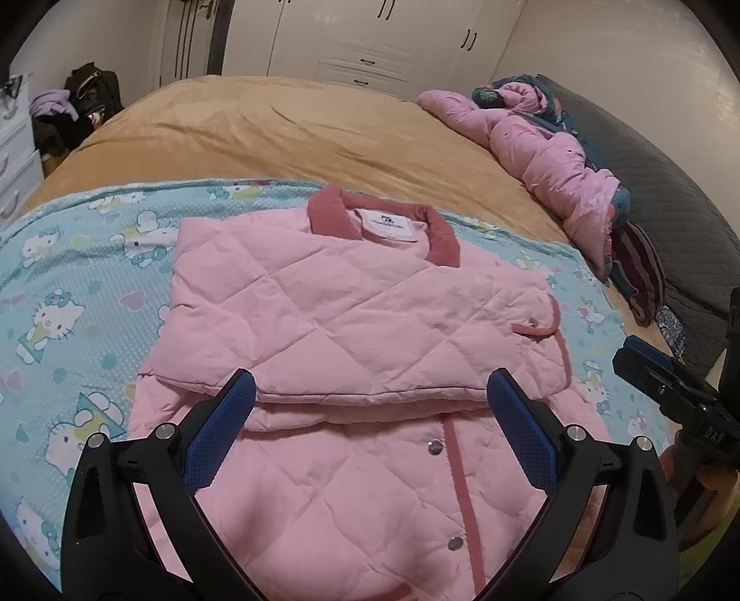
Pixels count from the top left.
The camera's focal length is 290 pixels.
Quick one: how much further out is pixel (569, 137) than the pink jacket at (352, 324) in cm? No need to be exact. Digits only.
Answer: 51
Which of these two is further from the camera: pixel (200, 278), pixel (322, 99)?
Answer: pixel (322, 99)
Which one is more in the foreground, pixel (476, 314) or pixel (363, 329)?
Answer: pixel (363, 329)
